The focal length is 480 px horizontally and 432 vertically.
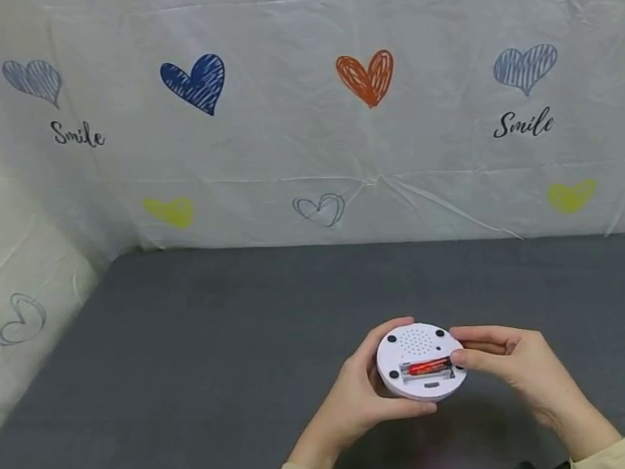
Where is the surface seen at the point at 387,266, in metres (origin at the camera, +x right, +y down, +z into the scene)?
(0.120, 0.055, 0.762)

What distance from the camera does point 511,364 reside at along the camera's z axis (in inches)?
17.07

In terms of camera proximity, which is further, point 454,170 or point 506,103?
point 454,170

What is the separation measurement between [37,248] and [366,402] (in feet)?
1.757

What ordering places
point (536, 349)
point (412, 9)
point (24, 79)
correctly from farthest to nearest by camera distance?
point (24, 79) > point (412, 9) > point (536, 349)

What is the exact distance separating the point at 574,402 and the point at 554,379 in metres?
0.025

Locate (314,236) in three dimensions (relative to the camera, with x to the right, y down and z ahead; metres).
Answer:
(0.006, 0.003, 0.810)

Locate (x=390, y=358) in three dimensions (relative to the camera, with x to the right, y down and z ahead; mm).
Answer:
(76, 132, 471)

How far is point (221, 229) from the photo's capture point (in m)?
0.819

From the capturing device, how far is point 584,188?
0.692 metres

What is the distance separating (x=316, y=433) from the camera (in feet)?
1.509

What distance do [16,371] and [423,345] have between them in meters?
0.517

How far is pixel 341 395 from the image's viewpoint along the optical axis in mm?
472

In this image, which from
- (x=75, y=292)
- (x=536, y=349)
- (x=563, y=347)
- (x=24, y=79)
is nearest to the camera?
(x=536, y=349)

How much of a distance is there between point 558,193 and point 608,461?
45.8cm

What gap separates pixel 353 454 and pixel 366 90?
1.531 feet

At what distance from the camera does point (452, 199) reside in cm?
72.0

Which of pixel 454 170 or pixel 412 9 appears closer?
pixel 412 9

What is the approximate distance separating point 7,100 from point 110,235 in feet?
0.892

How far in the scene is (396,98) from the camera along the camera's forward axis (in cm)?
61.0

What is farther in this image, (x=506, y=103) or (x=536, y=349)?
(x=506, y=103)

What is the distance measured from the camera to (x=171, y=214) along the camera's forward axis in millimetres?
811

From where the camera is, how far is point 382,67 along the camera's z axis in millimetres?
586
